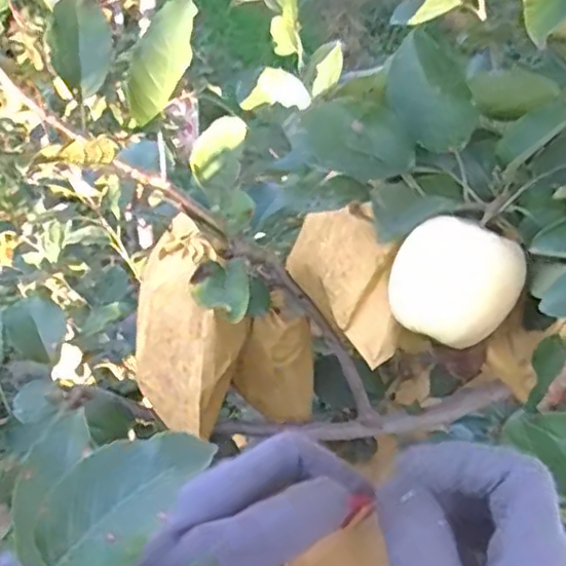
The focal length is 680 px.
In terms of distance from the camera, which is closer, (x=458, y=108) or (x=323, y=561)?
(x=323, y=561)

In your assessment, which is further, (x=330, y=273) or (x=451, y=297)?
(x=330, y=273)

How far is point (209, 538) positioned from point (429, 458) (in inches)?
3.49

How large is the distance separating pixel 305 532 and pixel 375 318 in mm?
197

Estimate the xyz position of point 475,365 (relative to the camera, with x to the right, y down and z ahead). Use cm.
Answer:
(12.2, 5.4, 45.3)

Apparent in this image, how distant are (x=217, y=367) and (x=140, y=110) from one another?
0.556ft

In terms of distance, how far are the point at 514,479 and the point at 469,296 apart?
0.150 metres

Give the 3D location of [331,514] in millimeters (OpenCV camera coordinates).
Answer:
(18, 87, 253)

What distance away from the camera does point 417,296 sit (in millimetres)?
390

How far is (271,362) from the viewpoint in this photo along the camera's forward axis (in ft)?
1.612

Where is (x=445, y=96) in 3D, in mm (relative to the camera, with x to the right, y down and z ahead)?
(79, -91, 369)

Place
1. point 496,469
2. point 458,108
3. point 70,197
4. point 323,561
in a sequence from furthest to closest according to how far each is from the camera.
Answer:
point 70,197
point 458,108
point 323,561
point 496,469

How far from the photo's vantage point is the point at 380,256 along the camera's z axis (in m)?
0.419

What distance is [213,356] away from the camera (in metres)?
0.427

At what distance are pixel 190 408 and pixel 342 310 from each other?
0.373 feet

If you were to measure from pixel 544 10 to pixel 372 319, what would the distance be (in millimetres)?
187

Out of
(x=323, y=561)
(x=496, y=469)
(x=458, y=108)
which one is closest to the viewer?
(x=496, y=469)

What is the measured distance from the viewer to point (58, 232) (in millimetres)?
874

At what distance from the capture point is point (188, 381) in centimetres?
42.9

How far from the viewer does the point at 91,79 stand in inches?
17.98

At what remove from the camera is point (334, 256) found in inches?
17.02

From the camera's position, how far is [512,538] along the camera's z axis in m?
0.232
